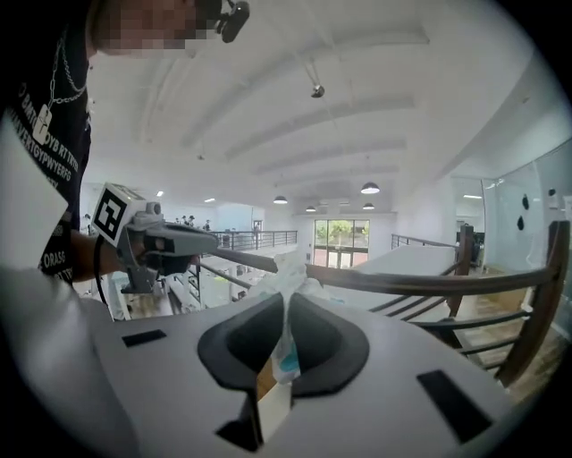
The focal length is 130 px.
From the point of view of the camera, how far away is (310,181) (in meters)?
5.689

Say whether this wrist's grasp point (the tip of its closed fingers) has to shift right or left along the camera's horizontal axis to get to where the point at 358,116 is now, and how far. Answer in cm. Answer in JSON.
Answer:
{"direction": "right", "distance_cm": 168.1}

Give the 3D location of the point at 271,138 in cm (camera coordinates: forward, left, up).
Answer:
(342.0, 44.7, 255.6)

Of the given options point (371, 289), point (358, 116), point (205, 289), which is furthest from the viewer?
point (358, 116)

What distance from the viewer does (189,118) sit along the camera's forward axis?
7.429ft

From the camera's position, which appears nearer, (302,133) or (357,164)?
(302,133)

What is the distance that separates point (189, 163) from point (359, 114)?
569.1 cm

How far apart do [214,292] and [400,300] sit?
91.48 inches

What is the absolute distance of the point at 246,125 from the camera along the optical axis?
295.8cm

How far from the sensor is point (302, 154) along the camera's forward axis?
4395mm

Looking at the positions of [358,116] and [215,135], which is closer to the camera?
[358,116]

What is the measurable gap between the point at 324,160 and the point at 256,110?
9.408ft

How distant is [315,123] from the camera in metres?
2.817

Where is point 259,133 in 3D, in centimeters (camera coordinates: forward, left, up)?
(333.0, 77.3, 266.5)

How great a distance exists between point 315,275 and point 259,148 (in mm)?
4560

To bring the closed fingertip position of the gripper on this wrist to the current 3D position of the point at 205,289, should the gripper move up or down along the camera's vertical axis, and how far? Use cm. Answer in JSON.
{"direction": "down", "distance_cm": 44.1}

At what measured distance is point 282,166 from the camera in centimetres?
496.1

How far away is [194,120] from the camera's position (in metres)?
2.369

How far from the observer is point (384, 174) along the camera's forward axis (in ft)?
14.750

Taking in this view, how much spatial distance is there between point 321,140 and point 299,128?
883mm

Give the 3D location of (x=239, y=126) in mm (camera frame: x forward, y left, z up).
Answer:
(2961, 1264, 2675)

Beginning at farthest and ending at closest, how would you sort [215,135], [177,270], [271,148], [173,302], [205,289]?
[271,148], [215,135], [173,302], [205,289], [177,270]

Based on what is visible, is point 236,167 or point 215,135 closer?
point 215,135

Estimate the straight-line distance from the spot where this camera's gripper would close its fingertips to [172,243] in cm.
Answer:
16.0

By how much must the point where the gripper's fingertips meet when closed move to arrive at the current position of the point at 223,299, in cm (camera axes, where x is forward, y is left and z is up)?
(72.1, 43.3, -44.6)

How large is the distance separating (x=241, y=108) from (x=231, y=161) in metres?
2.681

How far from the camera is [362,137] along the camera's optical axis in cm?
309.5
